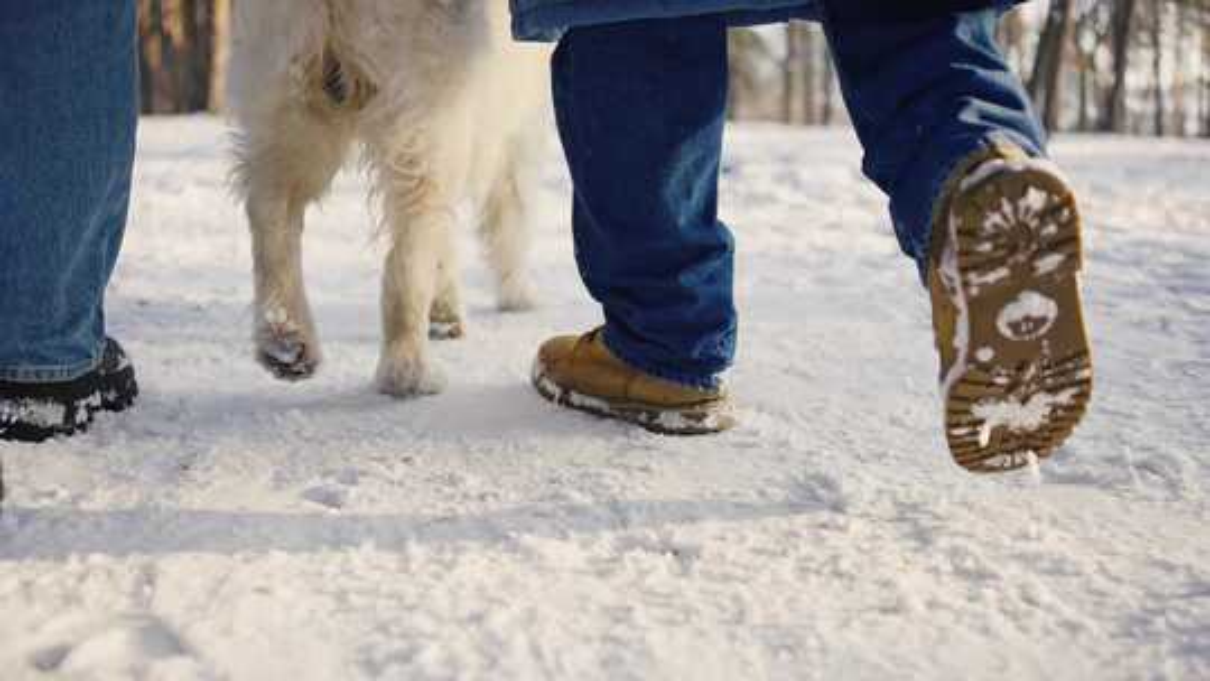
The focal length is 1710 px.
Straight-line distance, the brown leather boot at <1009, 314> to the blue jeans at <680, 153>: 0.46 m.
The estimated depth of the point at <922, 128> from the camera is 1.52 m.
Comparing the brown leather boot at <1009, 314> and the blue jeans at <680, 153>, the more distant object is the blue jeans.
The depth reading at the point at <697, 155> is 1.78 m.
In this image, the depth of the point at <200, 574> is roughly 1.44 m.
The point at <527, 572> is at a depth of 1.46 m.
